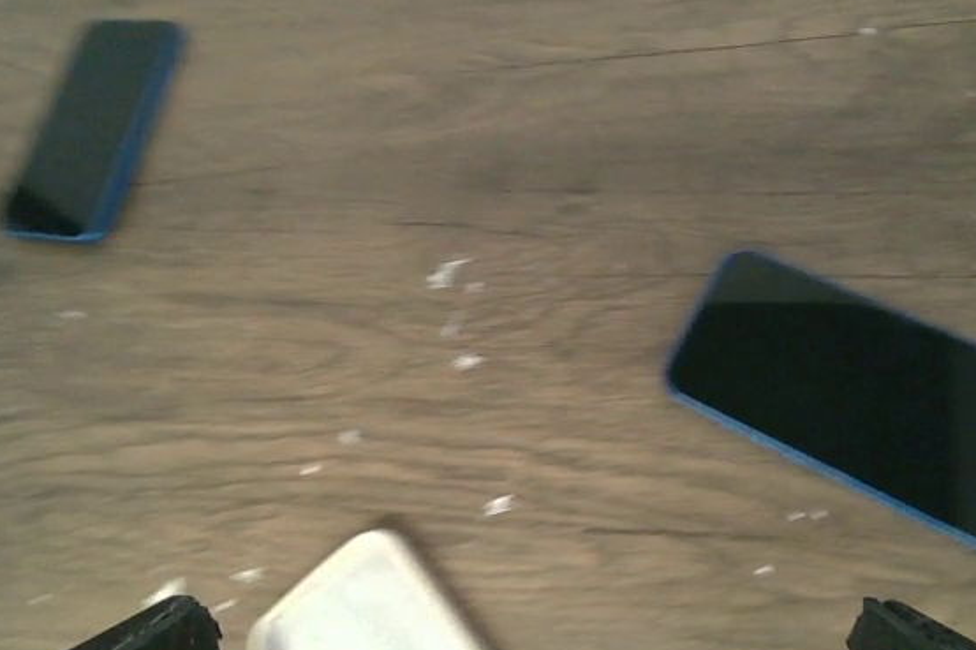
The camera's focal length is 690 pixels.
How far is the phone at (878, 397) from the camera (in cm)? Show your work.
Real size ~ 7.0 cm
Opposite edges: (842, 479), (914, 319)
Apparent size = sqrt((914 - 842)**2 + (479 - 319)**2) = 175 px
Depth = focal length * real size / apparent size = 690 * 7.0 / 175 = 27.6 cm
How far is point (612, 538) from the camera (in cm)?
27.7
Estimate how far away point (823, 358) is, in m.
0.270
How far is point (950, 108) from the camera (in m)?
0.296
